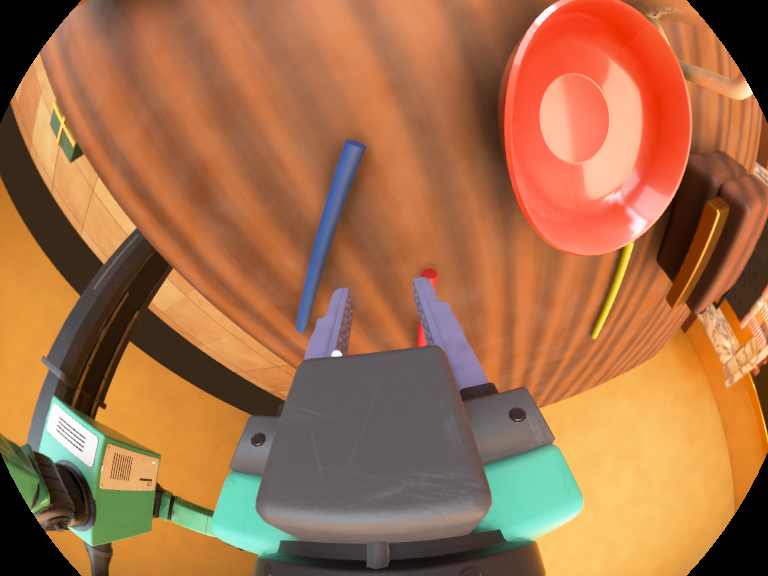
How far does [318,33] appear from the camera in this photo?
2.98 inches

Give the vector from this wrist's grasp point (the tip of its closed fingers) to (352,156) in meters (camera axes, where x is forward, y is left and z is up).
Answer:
(-0.050, 0.016, 0.073)

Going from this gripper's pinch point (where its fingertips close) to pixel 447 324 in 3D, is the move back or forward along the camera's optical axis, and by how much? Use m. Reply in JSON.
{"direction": "back", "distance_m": 0.059}

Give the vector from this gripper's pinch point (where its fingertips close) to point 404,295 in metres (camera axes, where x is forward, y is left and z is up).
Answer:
(0.044, -0.018, -0.002)

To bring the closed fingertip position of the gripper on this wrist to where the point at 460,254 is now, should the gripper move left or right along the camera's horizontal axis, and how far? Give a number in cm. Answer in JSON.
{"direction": "right", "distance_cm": 5.8}

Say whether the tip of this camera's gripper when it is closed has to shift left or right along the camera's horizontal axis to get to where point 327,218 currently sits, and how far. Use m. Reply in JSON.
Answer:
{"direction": "left", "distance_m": 0.033}

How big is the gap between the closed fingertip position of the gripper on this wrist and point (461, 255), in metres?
0.07

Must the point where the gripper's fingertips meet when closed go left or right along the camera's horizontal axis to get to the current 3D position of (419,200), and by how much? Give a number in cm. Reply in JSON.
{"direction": "right", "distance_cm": 2.3}

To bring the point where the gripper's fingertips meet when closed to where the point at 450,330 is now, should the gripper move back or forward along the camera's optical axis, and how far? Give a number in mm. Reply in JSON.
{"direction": "back", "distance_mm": 64}

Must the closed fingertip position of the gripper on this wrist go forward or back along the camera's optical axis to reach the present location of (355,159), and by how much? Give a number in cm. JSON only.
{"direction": "back", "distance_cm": 4.8}

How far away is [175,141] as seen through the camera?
0.345 ft

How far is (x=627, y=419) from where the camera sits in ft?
5.10

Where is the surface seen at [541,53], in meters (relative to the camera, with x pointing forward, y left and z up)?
(0.067, -0.077, 0.115)

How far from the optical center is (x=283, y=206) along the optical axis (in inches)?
5.91

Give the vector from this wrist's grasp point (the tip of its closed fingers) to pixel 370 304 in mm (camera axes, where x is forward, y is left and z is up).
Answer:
(52, 11, -10)

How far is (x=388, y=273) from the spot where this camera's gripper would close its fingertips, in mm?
30

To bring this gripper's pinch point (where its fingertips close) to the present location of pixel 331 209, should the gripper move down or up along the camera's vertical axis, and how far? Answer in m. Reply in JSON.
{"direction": "up", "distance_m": 0.050}

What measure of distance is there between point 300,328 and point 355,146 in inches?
6.75
